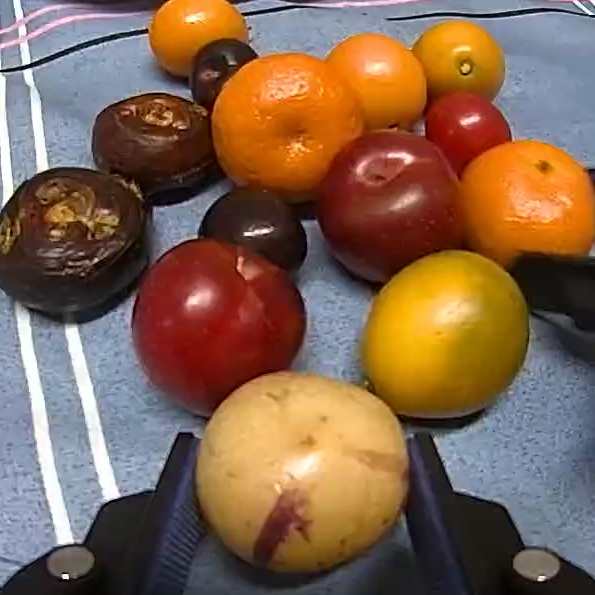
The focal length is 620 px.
Measure the width of the potato @ 302,472 from the image. Report lengths in m. 0.038m
Distance of the potato @ 302,472 relative to the yellow-green citrus @ 444,334? Report lengths in m. 0.047m
check: width of the yellow-green citrus @ 444,334 < 0.02m? no
how far away is the yellow-green citrus @ 444,334 from the camera in this shot
Report lengths in m. 0.128m
